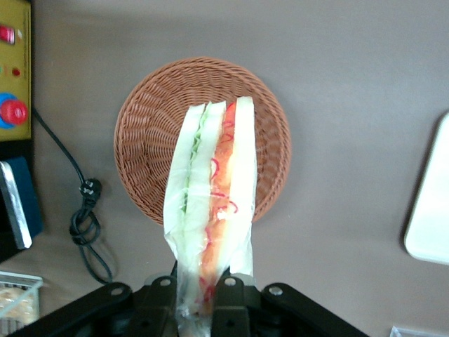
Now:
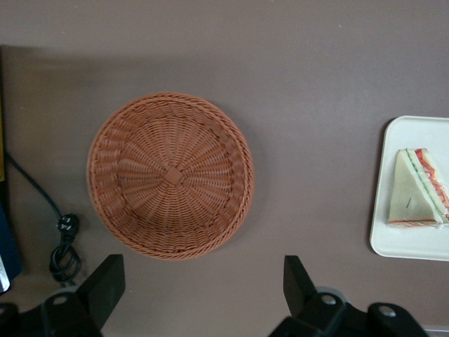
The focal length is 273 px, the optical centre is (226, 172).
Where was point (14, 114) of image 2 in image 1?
[43, 70]
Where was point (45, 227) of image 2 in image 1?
[68, 189]
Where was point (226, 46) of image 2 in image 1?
[274, 12]
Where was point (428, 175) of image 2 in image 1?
out of view
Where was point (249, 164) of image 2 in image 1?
[287, 144]
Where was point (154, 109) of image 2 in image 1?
[190, 76]
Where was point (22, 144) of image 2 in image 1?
[50, 101]
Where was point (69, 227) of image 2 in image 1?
[91, 192]
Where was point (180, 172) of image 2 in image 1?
hidden
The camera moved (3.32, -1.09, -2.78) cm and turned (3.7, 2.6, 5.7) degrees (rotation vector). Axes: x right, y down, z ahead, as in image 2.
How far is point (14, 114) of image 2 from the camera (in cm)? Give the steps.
Match in image 1: (43, 70)
Lens distortion: small
With the camera's turn undone = (43, 70) rotated by (-3.7, -2.6, -5.7) degrees = (20, 106)
Parallax in y = 106 − 114 = -8 px, too small to triangulate
Depth ≈ 52.5 cm
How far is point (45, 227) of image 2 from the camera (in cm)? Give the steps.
Match in image 1: (68, 189)
Lens distortion: small
With the camera's turn undone = (68, 189) rotated by (-3.7, -2.6, -5.7) degrees = (53, 224)
Parallax in x = 53 − 45 = 8 px, too small to triangulate
Depth ≈ 55.2 cm
